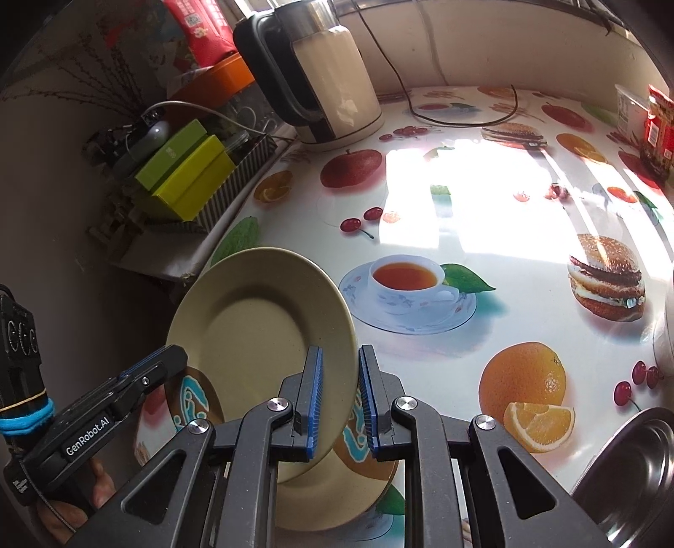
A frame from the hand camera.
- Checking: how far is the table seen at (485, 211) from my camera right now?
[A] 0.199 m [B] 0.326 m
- [A] 0.199 m
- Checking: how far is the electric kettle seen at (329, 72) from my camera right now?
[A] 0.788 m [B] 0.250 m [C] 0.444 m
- [B] 0.250 m
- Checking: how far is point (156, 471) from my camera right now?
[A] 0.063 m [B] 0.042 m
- [B] 0.042 m
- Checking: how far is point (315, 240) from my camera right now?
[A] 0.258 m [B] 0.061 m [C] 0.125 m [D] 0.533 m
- [A] 0.258 m
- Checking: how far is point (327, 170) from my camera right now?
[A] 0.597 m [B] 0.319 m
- [B] 0.319 m
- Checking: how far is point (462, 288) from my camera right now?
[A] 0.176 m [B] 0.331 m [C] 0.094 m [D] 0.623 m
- [A] 0.176 m
